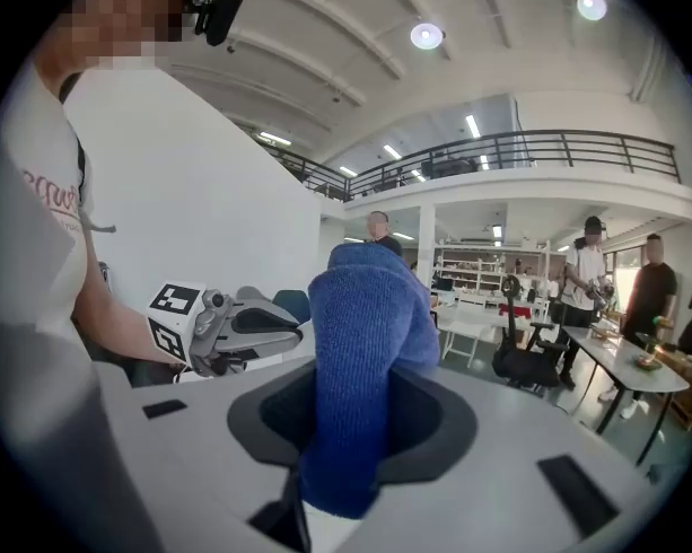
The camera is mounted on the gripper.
hey which is further back, point x=428, y=167 or point x=264, y=128
Tell me briefly.
Of point x=428, y=167 and point x=264, y=128, the more remote from the camera is point x=264, y=128.
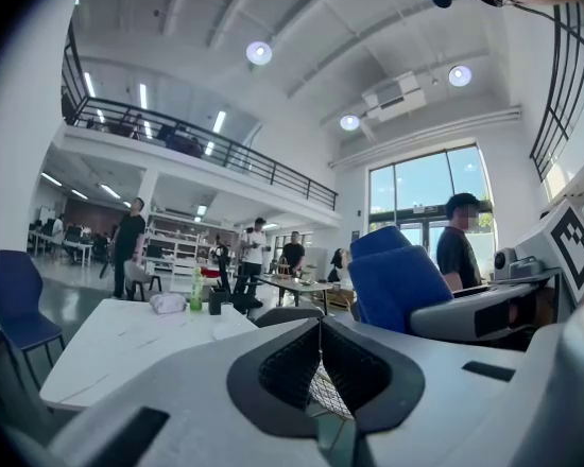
hey which is further back, point x=366, y=110 or point x=348, y=221
Tell me briefly.
Of point x=366, y=110 and point x=348, y=221, the more remote from the camera is point x=348, y=221.
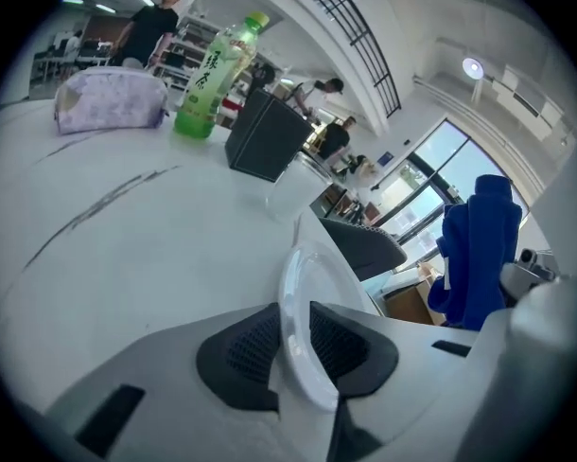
hey which is further back, point x=412, y=167 or point x=357, y=133
Tell me briefly.
Of point x=412, y=167 and point x=357, y=133, the more remote from the camera is point x=357, y=133.
